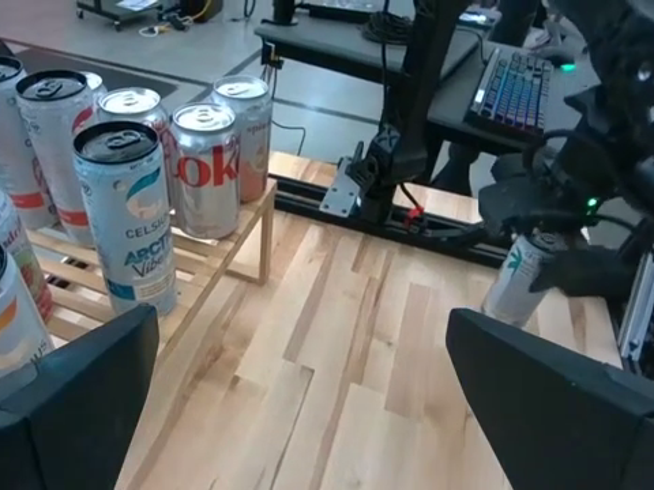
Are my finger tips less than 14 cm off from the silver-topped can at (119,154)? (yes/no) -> No
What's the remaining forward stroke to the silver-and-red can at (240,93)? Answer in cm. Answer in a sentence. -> The axial distance from the jaws to the silver-and-red can at (240,93) is 35.5 cm.
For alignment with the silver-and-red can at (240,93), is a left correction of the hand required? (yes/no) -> Yes
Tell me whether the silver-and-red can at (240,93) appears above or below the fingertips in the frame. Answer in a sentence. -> In the frame, the silver-and-red can at (240,93) is above the fingertips.
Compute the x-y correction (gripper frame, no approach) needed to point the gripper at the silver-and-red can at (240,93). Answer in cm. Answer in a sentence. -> To center the silver-and-red can at (240,93) on the tool axis, the gripper moves 3.4 cm to the left and 5.2 cm up.
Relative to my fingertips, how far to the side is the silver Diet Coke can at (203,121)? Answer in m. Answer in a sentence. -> Measured left/right from the fingertips, the silver Diet Coke can at (203,121) sits 0.063 m to the left.
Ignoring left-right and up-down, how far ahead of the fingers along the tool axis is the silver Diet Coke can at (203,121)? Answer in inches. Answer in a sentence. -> Along where the gripper points, the separation between its tips and the silver Diet Coke can at (203,121) is 11.7 in.
